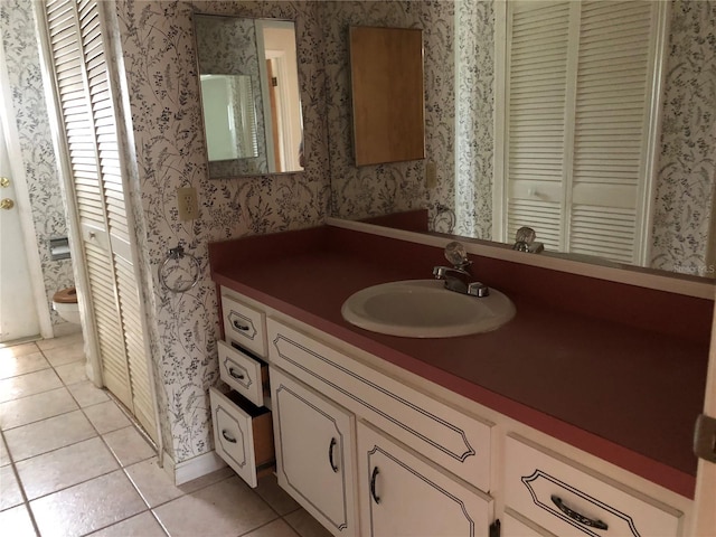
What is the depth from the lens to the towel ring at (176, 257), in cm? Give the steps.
Edges: (191, 253), (168, 291)
Physical size across the view ~ 15.3 cm
Apparent size = sqrt((191 - 168)**2 + (291 - 253)**2) = 44 px
Focal length ~ 590 px
Distance = focal length * physical size / apparent size = 590 * 15.3 / 44 = 205.2 cm
